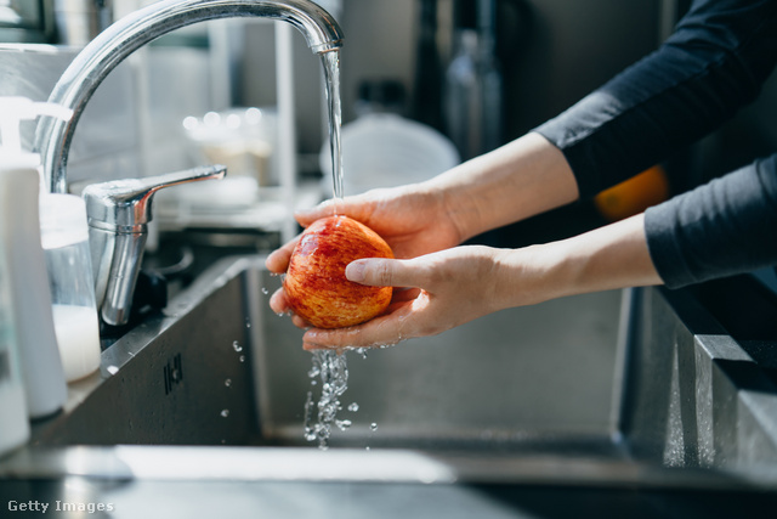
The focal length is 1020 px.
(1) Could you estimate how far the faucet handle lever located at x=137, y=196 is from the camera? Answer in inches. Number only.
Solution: 30.7
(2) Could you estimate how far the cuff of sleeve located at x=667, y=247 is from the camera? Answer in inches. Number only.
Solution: 27.8
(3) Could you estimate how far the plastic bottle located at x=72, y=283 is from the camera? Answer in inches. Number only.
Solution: 28.1
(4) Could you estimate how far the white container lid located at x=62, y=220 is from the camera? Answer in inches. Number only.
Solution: 27.2
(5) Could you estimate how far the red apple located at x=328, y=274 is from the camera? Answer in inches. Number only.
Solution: 30.9
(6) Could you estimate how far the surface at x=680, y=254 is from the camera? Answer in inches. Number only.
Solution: 27.7
